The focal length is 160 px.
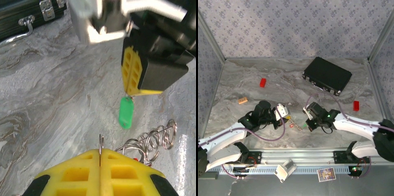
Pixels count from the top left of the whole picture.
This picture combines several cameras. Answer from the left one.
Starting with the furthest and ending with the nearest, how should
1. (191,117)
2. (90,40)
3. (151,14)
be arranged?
(191,117)
(151,14)
(90,40)

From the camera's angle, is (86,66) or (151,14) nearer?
(151,14)

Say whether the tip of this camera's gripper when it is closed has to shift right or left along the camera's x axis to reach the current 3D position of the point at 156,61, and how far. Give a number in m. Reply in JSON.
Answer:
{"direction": "right", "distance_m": 0.054}

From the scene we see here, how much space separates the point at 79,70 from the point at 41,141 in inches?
5.60

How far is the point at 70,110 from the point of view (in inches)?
10.00

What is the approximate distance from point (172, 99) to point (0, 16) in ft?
1.16

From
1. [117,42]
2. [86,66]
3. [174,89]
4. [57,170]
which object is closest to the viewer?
[57,170]

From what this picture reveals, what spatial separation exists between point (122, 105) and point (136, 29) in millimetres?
103

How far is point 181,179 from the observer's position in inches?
7.73

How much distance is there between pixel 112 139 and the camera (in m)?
0.23

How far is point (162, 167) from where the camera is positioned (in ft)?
0.67

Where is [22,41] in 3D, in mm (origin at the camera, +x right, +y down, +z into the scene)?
(-168, -127, 353)

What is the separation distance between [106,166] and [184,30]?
0.11m

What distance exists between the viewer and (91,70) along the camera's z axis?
0.30 m

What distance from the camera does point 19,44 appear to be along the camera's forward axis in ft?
1.13

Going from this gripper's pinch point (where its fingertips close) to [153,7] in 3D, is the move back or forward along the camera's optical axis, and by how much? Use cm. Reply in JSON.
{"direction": "forward", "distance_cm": 2.2}

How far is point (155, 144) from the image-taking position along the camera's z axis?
22.2 centimetres

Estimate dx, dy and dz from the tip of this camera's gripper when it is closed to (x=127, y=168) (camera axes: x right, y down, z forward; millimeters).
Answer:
(12, -4, -22)

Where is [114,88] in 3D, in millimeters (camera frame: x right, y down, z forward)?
(29, -17, 276)

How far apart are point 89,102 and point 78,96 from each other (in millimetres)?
23

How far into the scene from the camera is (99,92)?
27.2 cm

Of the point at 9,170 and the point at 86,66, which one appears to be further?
the point at 86,66

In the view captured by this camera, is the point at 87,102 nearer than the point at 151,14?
No

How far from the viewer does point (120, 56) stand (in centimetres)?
31.7

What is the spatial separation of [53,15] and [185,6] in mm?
321

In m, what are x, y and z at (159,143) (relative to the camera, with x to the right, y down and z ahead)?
(0.086, 0.063, 0.222)

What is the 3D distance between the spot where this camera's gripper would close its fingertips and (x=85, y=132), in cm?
14.3
